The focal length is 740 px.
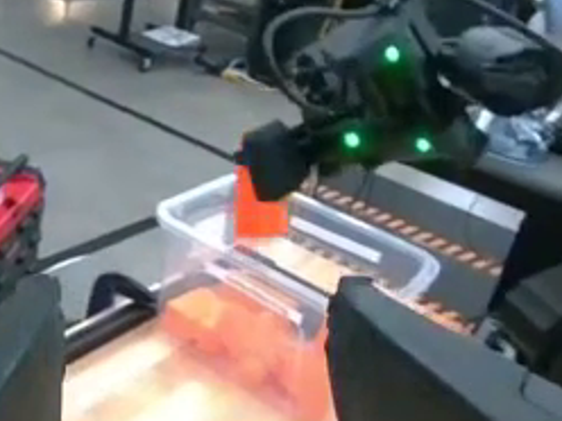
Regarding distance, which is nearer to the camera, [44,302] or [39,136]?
[44,302]

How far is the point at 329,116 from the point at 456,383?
569 millimetres

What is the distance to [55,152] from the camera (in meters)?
3.18

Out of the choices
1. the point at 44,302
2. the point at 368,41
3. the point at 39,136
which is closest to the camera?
the point at 44,302

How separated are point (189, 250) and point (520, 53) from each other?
349 mm

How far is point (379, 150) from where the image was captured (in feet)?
2.04

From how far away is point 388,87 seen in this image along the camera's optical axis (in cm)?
57.4

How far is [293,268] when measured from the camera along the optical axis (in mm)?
901

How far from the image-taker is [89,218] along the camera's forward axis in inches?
108.13

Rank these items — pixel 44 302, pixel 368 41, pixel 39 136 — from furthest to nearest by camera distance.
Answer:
1. pixel 39 136
2. pixel 368 41
3. pixel 44 302

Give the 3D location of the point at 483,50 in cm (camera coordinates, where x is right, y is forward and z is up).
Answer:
(14.7, 58.5, 12.0)

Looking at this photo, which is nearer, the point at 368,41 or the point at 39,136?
the point at 368,41

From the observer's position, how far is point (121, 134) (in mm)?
3547

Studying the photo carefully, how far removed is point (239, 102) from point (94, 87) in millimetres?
870

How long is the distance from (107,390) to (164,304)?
0.13 m

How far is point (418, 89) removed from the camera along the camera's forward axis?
57.7 centimetres

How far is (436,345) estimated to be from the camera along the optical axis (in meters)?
0.09

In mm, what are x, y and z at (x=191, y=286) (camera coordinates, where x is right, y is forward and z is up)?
(-97, 780, -80)

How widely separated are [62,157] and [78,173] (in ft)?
0.54

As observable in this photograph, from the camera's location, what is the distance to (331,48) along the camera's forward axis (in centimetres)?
58.3

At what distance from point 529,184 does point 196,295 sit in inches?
22.15

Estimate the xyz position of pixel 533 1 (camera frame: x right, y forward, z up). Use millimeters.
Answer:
(357, 1143, 305)
